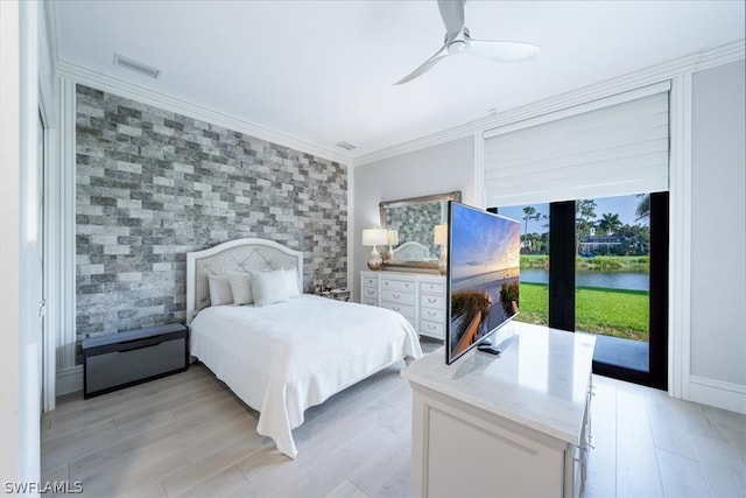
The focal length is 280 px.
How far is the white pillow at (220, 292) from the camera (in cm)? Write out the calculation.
Edge pixels: (220, 274), (220, 305)
Real size ≈ 33.4 cm
Apparent size = 305 - 274 = 31 px
Depth = focal length * real size / apparent size = 280 * 33.4 / 31 = 301.7 cm
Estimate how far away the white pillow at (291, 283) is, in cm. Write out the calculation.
Edge pixels: (288, 269), (296, 297)
Real size ≈ 34.9 cm
Apparent size = sqrt((296 - 288)^2 + (297 - 269)^2) = 29 px
Depth = focal length * real size / apparent size = 280 * 34.9 / 29 = 337.0 cm
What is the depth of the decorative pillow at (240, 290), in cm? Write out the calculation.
Edge pixels: (237, 271), (242, 305)
Real size ≈ 36.8 cm
Apparent size = sqrt((242 - 237)^2 + (305 - 271)^2) = 34 px
Depth = focal length * real size / apparent size = 280 * 36.8 / 34 = 303.1 cm
